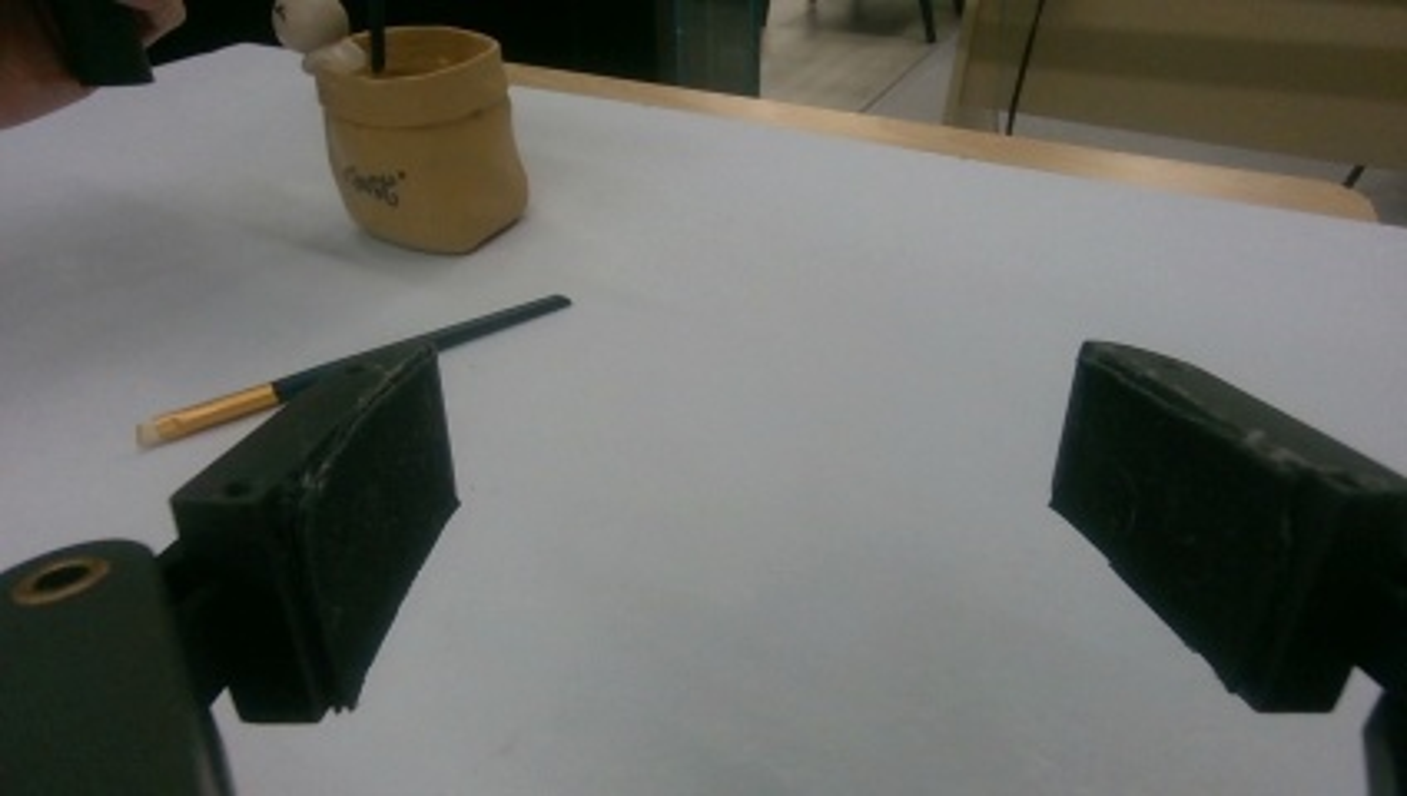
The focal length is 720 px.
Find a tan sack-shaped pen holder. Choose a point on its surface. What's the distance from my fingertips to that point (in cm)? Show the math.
Where the fingertips would meet: at (759, 439), depth: about 11.2 cm
Tan sack-shaped pen holder: at (423, 150), depth: about 28.9 cm
Ahead = object depth - fingertip depth = 28.9 - 11.2 = 17.7 cm
Right of the fingertips: about -12.1 cm
Down from the fingertips: about -10.6 cm
Straight-line distance = sqrt(ahead^2 + right^2 + down^2) = sqrt(17.7^2 + (-12.1)^2 + (-10.6)^2) = 23.9 cm
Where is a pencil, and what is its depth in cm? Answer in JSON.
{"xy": [204, 416], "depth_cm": 23.4}
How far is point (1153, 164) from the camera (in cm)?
43.6
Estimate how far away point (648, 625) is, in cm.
17.7
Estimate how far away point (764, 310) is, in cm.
28.2
